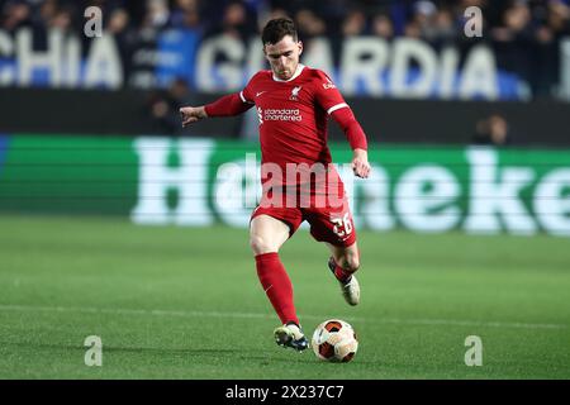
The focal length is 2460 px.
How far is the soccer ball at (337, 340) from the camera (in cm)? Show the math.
Endpoints: (311, 342), (358, 342)
Actual size ≈ 32.5 cm
Apparent size = 358 − 311 = 47 px
Depth = focal length × actual size / apparent size = 2460 × 32.5 / 47 = 1701.1 cm
